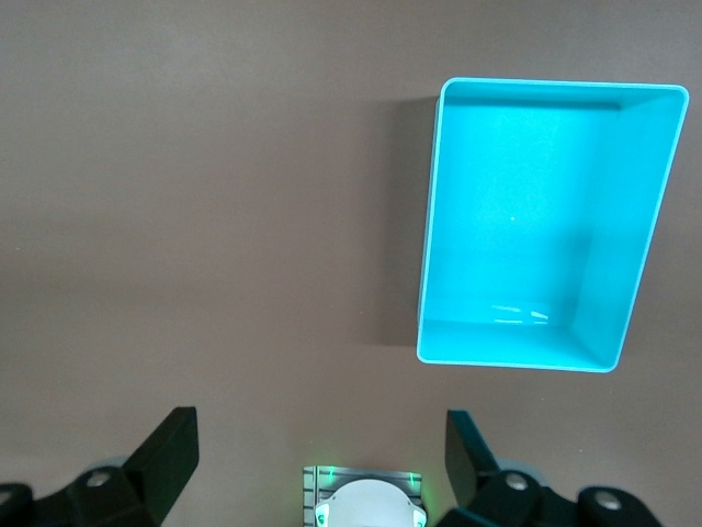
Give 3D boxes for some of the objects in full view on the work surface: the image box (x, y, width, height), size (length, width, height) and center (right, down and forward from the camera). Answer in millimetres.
1. blue plastic bin: [418, 78, 271, 294], [319, 224, 105], [211, -41, 506] mm

